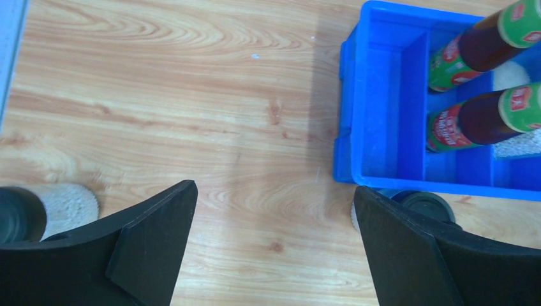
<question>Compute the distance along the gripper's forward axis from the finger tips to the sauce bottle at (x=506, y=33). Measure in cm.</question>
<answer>16.4 centimeters.</answer>
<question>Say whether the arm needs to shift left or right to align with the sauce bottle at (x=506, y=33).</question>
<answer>Right.</answer>
